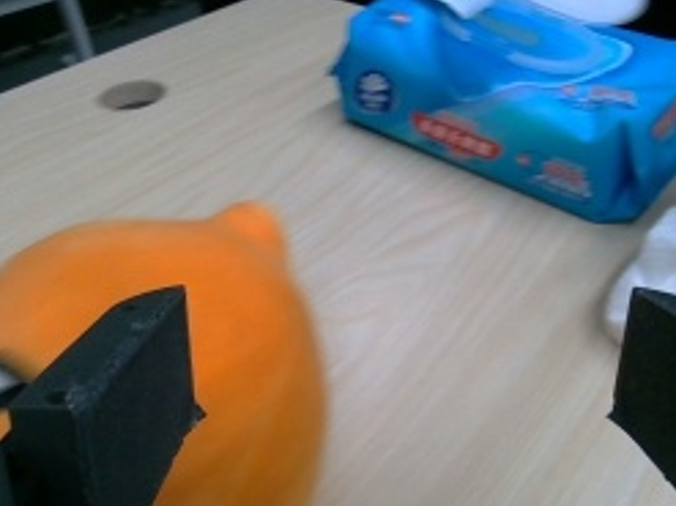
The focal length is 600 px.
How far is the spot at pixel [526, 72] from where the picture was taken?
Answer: 0.325 m
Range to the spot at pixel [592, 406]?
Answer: 0.235 m
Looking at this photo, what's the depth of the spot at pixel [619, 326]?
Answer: 0.245 m
